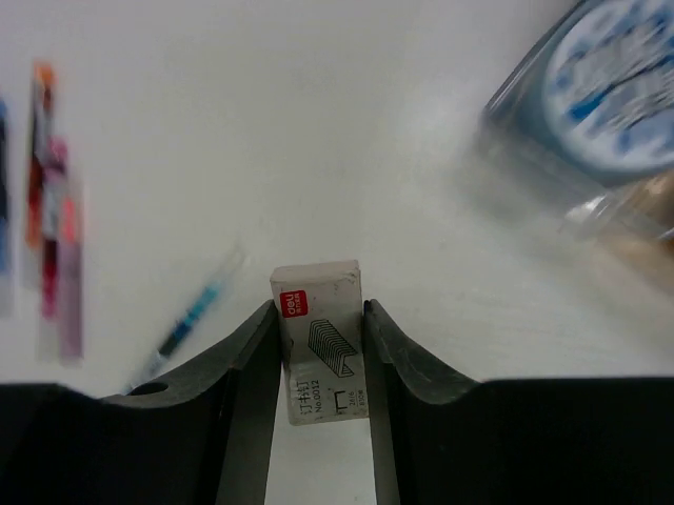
So which is further, the spot at (580, 161) or the spot at (111, 264)?
Answer: the spot at (111, 264)
How far off is the small white staple box at (319, 346) from whoever took this picture (cm)? A rough figure will do.
Answer: 14 cm
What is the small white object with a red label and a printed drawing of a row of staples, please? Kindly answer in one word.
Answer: Box
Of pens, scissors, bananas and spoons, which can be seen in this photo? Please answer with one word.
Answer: Pens
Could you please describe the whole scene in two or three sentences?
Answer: A black two-fingered gripper holds a small white box with a red label and dark printing above a pale surface. Several colourful pens lie blurred on the left, with another pen nearer the gripper. At the upper right is a blurry clear container with a blue and white round top or label.
